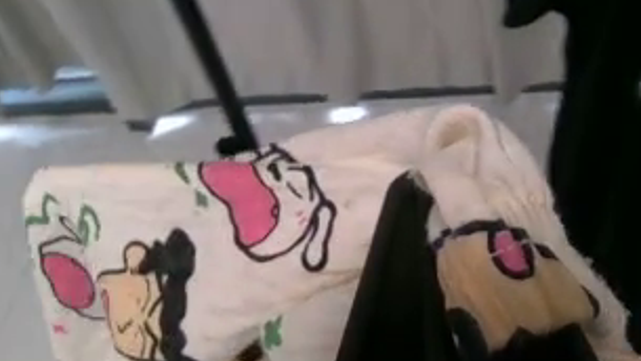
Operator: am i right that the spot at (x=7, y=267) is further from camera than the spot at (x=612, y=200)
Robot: yes
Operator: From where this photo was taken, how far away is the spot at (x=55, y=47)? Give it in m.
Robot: 1.76 m
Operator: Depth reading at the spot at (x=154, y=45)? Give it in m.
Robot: 1.70 m
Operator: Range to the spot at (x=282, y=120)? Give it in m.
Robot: 1.74 m
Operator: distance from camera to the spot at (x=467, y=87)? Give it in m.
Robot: 1.64 m
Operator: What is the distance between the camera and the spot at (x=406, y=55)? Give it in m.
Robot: 1.63 m
